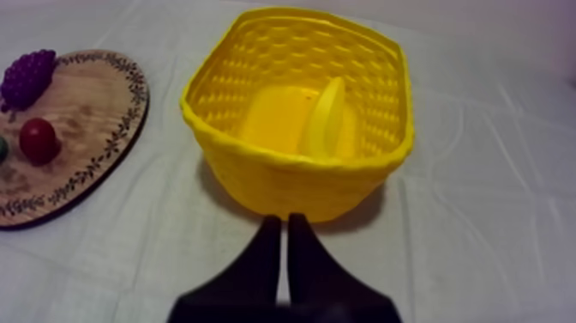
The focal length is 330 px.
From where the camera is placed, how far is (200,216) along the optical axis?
0.949ft

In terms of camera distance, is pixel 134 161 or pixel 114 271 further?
pixel 134 161

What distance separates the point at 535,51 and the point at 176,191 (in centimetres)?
74.4

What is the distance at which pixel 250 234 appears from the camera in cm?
28.2

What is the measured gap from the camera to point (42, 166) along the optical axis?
0.296 metres

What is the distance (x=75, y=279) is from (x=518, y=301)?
417 mm

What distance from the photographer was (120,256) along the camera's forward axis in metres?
0.253

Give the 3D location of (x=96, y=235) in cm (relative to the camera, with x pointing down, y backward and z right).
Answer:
(6.7, -26.0, -18.4)

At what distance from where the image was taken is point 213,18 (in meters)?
0.525

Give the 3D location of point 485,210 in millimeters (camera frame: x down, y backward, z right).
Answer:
(54, -328, 210)

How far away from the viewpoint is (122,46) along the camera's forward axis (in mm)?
453

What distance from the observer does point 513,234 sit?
30.9 centimetres

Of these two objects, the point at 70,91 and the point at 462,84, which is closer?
the point at 70,91

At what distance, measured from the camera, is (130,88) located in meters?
0.375

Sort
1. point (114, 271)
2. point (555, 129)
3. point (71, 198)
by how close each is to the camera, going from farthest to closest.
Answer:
point (555, 129), point (71, 198), point (114, 271)

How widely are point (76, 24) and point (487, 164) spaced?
0.728 meters

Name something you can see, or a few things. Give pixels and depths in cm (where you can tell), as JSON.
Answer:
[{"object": "grapes", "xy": [27, 76], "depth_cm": 33.9}, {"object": "banana", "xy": [323, 120]}, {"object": "round wooden board", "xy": [85, 112], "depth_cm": 35.3}, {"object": "small red fruit", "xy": [39, 139], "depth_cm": 28.1}, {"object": "yellow basket", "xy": [283, 177], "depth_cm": 22.3}]

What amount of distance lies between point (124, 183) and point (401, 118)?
26.9 cm
